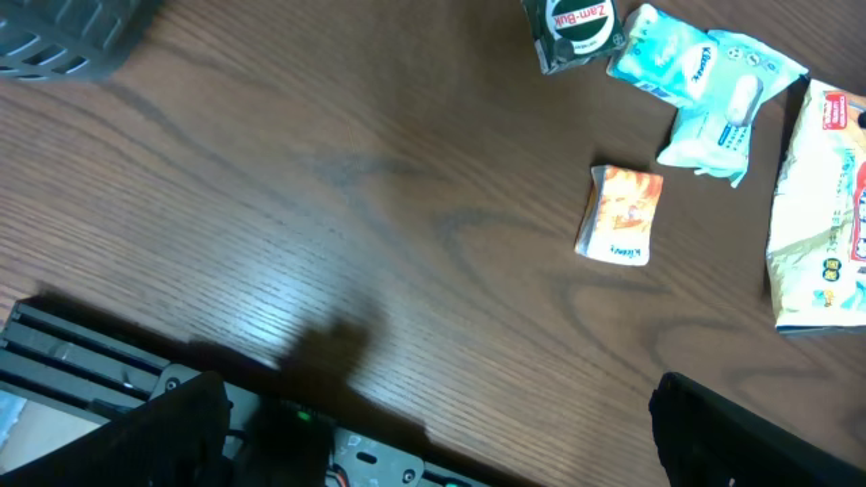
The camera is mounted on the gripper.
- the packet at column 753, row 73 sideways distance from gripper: right 0.254 m
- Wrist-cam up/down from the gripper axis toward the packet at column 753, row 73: up
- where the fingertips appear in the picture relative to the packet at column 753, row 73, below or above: below
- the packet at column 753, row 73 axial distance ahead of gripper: 0.304 m
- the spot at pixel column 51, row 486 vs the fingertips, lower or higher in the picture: lower
